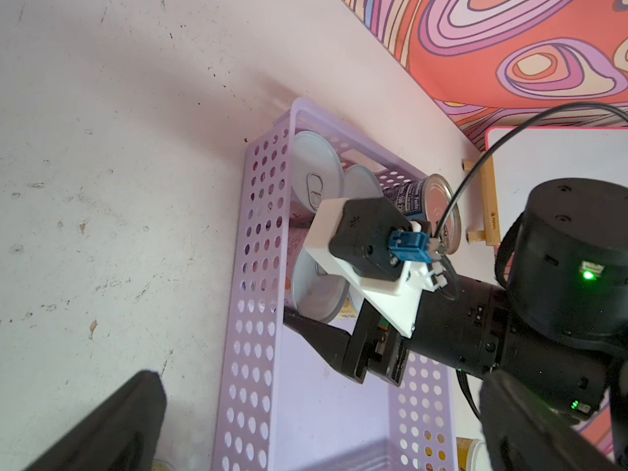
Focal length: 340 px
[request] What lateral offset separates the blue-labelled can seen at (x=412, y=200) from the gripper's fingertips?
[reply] Taken left-right from the claw, the blue-labelled can seen at (x=412, y=200) is located 9.8 cm right.
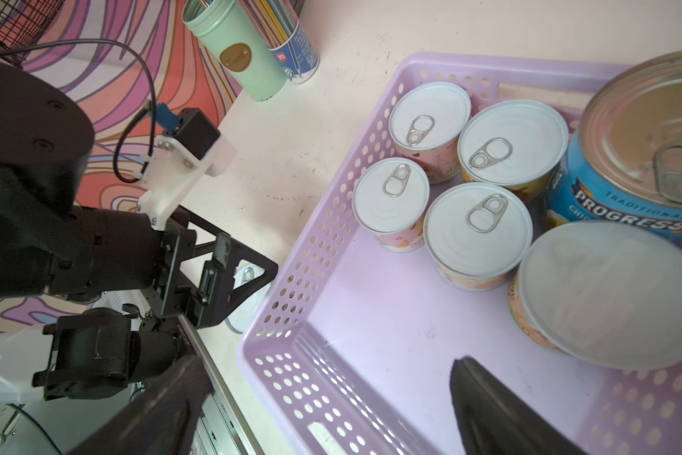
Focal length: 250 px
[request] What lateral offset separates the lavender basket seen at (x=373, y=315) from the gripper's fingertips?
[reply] Taken left-right from the claw, the lavender basket seen at (x=373, y=315) is located 4.4 cm right.
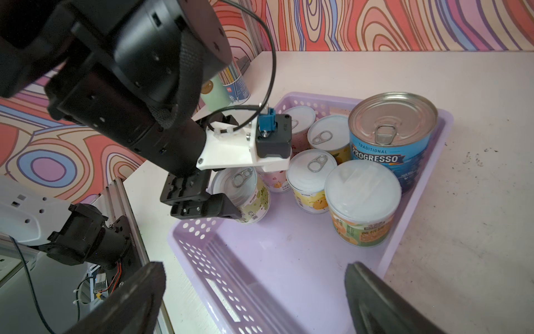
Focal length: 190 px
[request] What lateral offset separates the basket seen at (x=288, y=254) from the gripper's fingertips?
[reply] Taken left-right from the claw, the basket seen at (x=288, y=254) is located 4.5 cm right.
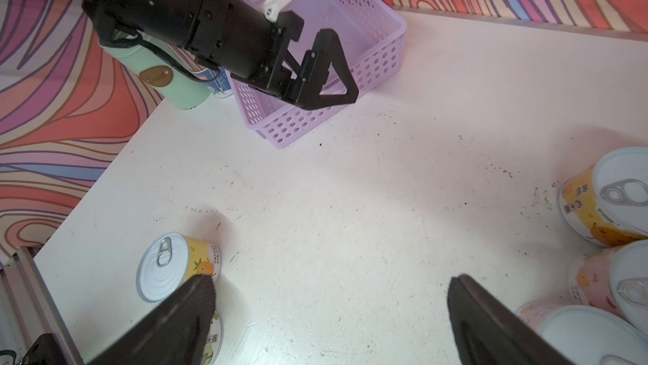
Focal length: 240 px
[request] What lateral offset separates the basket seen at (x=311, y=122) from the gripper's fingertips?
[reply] Taken left-right from the claw, the basket seen at (x=311, y=122) is located 4.1 cm left.
